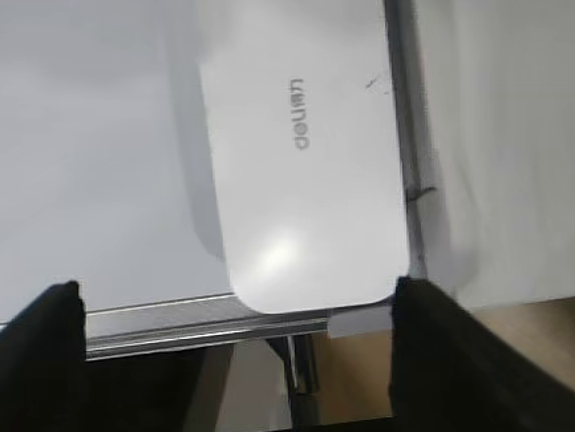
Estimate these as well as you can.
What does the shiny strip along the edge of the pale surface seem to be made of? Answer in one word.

Metal

Looking at this photo, is the surface at <117, 338> farther from the camera than the eraser seen at <298, 132>? Return JSON.

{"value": true}

the surface at <563, 415> further from lens than the surface at <144, 125>
Return JSON.

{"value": false}

Please report the distance between the lens and the surface at <535, 89>. Use centimetres. Return JSON.

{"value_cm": 24.5}

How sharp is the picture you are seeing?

Slightly blurry and low resolution

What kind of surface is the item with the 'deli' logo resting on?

It is on a smooth, pale, board-like surface with a shiny edge strip.

I want to know how far the surface at <171, 251> is from the eraser seen at <298, 132>. Use centimetres. Return JSON.

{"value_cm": 7.4}

